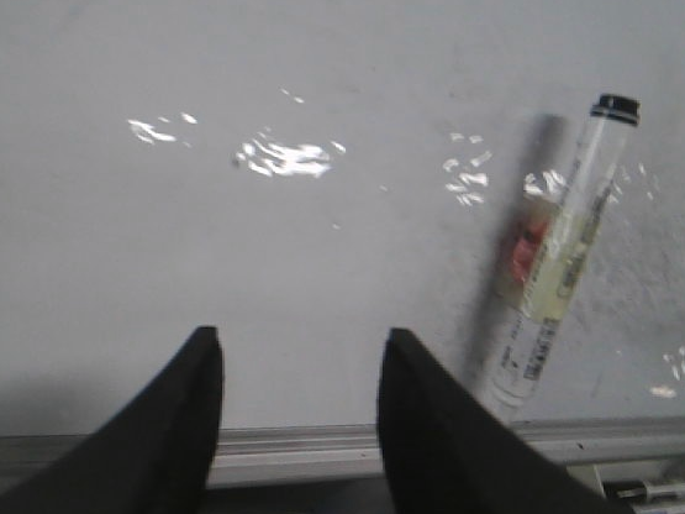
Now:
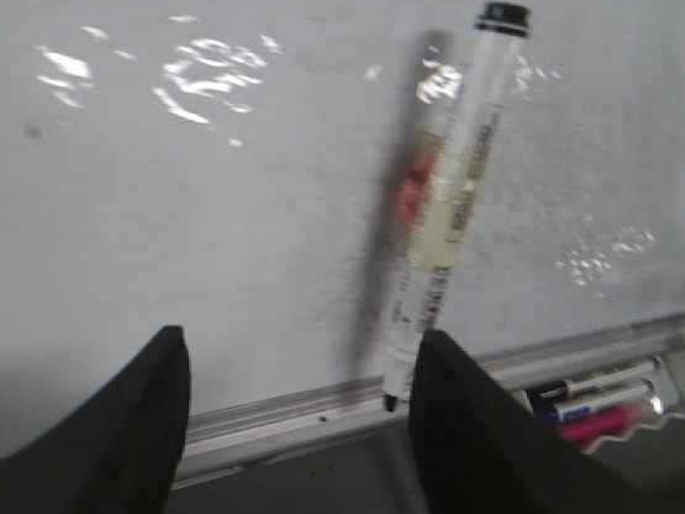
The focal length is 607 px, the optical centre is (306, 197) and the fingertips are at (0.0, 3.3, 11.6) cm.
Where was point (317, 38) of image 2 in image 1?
[454, 113]
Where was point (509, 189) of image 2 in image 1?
[609, 263]
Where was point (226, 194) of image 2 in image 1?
[368, 232]
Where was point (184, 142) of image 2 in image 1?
[341, 185]
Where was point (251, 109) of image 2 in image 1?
[395, 164]
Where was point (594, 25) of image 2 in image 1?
out of view
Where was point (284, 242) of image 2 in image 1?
[409, 282]
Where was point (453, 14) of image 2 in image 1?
[568, 102]
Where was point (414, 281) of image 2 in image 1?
[525, 330]
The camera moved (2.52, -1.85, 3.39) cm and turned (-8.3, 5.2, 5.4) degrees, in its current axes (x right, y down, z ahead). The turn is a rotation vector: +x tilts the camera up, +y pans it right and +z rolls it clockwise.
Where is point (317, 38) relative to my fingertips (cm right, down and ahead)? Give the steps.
Same point in image 1: (454, 113)
Lens distortion: small
Without the rotation = (454, 113) rotated by (8.3, -5.2, -5.4) degrees = (388, 12)
Disparity in x = 388 − 317 = 71 px
Pixels from centre = 388 − 306 = 82 px
Depth = (focal length × move right − pixels from centre × move ahead) / disparity = (607 × 2.52 − 82 × 3.39) / 71 = (1529.64 − 277.98) / 71 = 1251.66 / 71 = 17.6 cm
Right of the camera = (x − centre x) × depth / focal length = (317 − 306) × 17.6 / 607 = 0.3 cm
Down from the camera = (y − centre y) × depth / focal length = (38 − 197) × 17.6 / 607 = -4.6 cm
Offset = (right, down, depth) − fingertips = (0.3, -4.6, 17.6) − (0.0, 3.3, 11.6) = (0.3, -7.9, 6.0) cm
If I closed now, would that point be between the fingertips? no
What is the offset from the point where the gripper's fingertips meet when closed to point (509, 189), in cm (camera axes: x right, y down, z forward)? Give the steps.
Same point in image 1: (609, 263)
Lens distortion: small
Without the rotation = (609, 263) rotated by (8.3, -5.2, -5.4) degrees = (543, 149)
Disparity in y = 149 − 189 = -40 px
Pixels from centre = 149 − 197 = -48 px
Depth = (focal length × move down − pixels from centre × move ahead) / disparity = (607 × (-1.85) − (-48) × 3.39) / (-40) = (-1122.95 − (-162.72)) / (-40) = -960.23 / (-40) = 24.0 cm
Right of the camera = (x − centre x) × depth / focal length = (509 − 306) × 24.0 / 607 = 8.0 cm
Down from the camera = (y − centre y) × depth / focal length = (189 − 197) × 24.0 / 607 = -0.3 cm
Offset = (right, down, depth) − fingertips = (8.0, -0.3, 24.0) − (0.0, 3.3, 11.6) = (8.0, -3.6, 12.4) cm
If I closed now, would that point be between the fingertips? no
